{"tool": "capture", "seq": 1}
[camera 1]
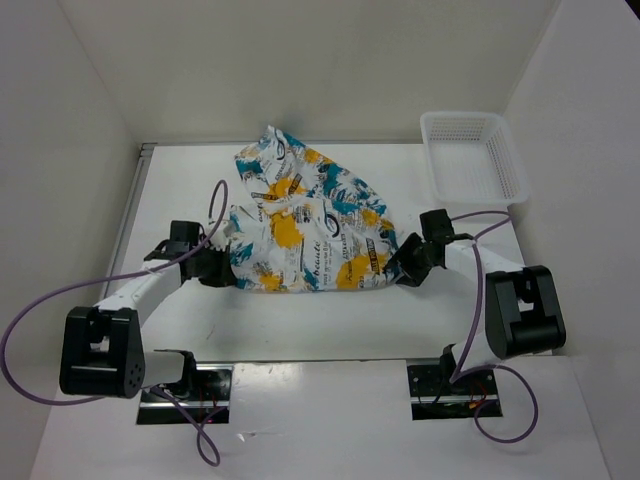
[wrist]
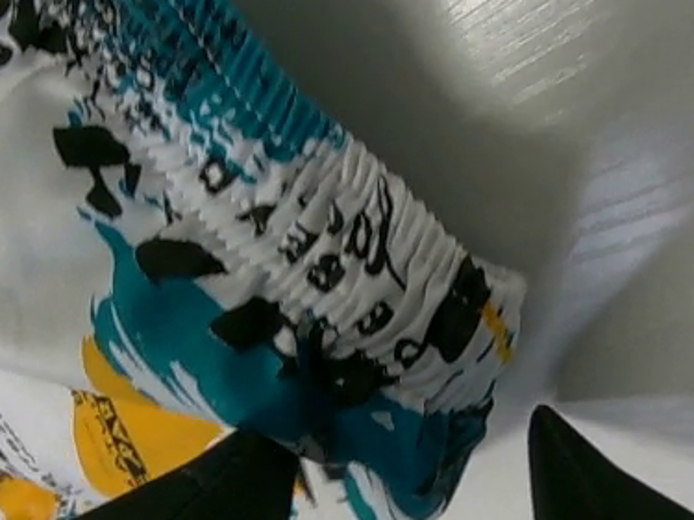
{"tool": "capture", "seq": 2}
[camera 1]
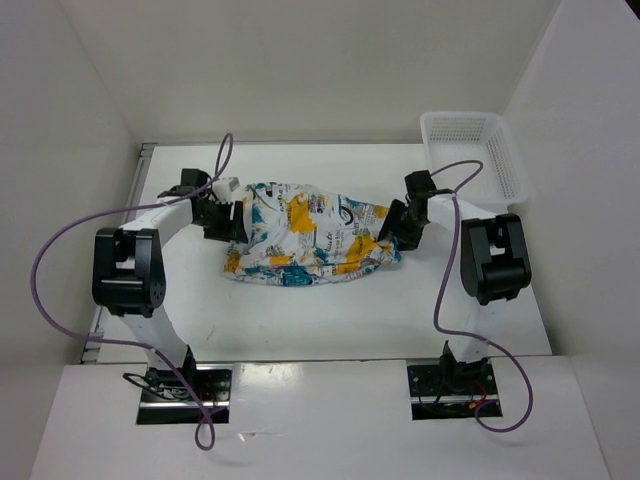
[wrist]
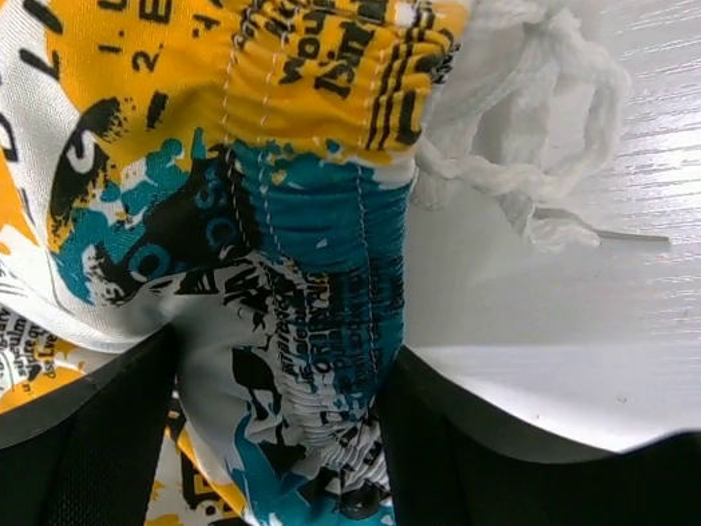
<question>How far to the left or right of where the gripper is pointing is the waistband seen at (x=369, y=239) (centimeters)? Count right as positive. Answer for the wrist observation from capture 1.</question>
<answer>-0.4</answer>
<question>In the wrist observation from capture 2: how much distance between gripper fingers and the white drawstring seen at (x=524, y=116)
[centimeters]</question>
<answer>8.6</answer>
